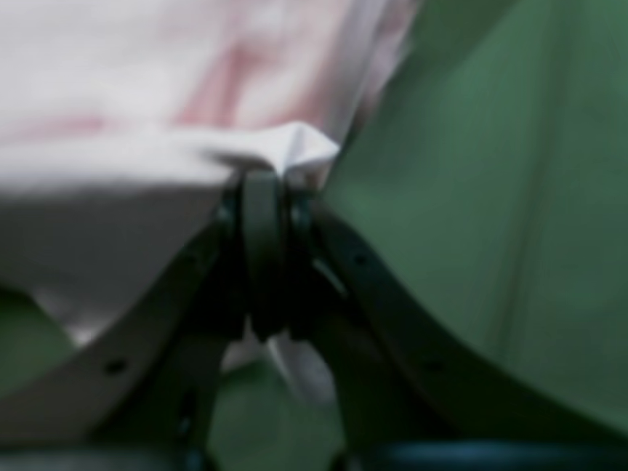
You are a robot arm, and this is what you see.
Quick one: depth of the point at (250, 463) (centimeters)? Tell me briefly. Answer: The point at (250, 463) is at a depth of 20.7 centimeters.
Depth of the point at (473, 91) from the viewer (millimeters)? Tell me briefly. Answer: The range from the camera to the point at (473, 91) is 248 millimeters.
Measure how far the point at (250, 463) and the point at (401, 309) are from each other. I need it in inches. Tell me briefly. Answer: As the crow flies, the point at (250, 463) to the point at (401, 309) is 7.1 inches.
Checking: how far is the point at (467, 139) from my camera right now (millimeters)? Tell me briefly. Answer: The point at (467, 139) appears at a camera distance of 244 millimeters.
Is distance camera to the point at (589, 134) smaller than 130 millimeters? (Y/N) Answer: N
